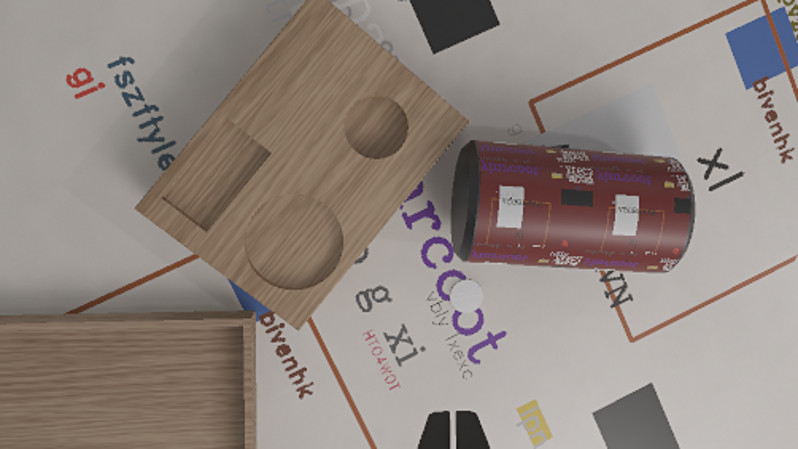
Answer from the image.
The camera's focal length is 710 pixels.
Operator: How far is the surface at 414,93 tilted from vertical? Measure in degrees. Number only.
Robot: 90
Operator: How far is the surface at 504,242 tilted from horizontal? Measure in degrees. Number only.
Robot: 34
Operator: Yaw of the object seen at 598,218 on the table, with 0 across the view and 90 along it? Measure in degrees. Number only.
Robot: 4
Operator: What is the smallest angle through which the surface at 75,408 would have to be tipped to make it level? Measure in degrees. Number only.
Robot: 0
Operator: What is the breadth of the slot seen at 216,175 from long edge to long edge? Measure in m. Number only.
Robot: 0.028
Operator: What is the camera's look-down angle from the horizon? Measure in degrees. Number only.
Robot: 83
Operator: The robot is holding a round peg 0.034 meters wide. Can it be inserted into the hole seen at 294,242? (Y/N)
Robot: Y
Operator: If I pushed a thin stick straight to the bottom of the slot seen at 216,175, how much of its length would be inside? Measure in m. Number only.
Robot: 0.006
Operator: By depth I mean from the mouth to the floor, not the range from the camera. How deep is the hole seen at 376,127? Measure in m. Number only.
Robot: 0.012
